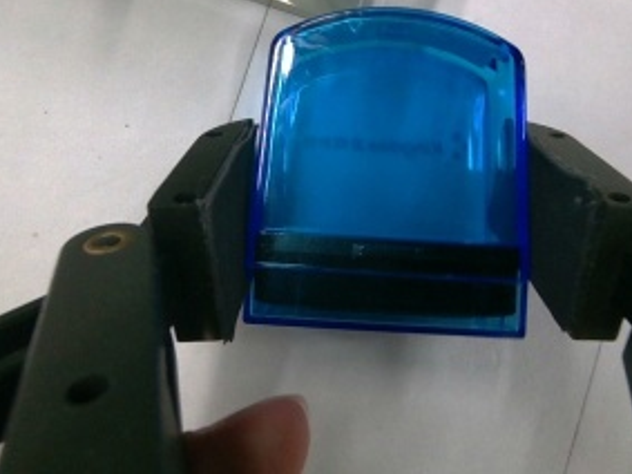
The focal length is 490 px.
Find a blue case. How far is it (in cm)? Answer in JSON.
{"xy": [389, 238], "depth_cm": 7.7}
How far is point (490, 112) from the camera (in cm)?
8.5
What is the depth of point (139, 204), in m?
0.108
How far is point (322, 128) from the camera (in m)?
0.083
